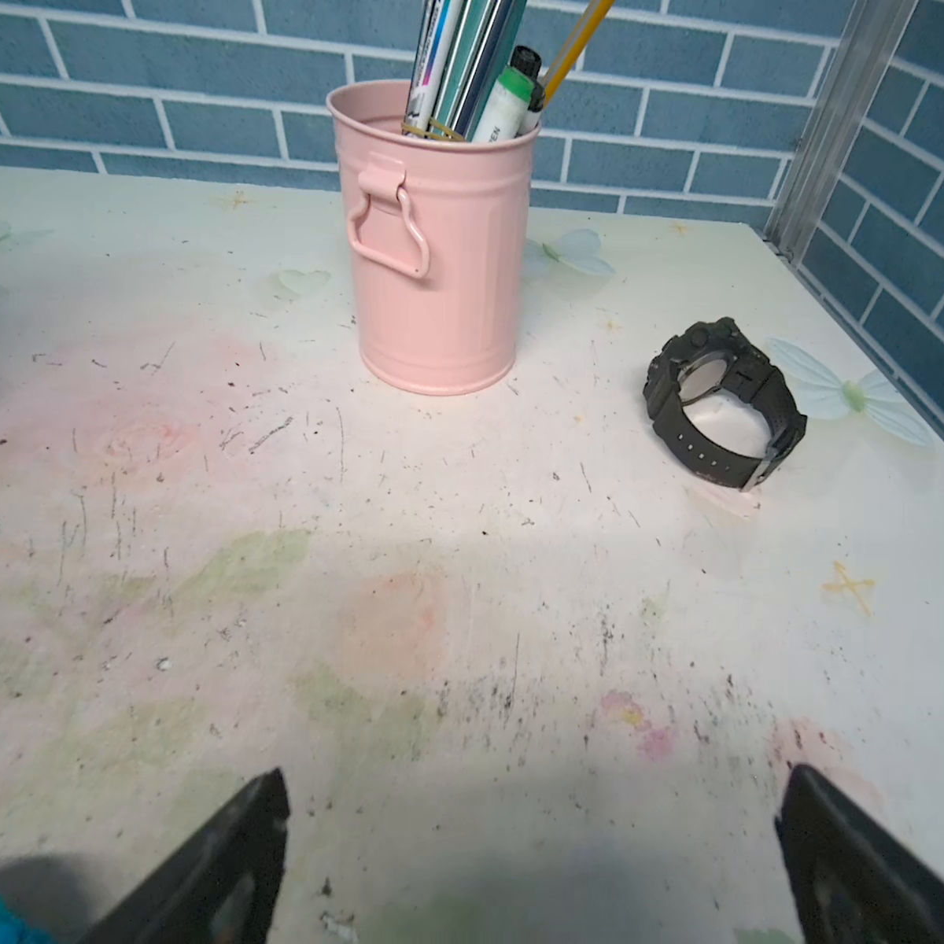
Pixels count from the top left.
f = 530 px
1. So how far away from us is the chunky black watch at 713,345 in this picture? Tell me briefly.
I'd estimate 278 mm.
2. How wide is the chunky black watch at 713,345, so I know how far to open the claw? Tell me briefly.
Just about 80 mm.
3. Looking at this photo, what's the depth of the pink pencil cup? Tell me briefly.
About 229 mm.
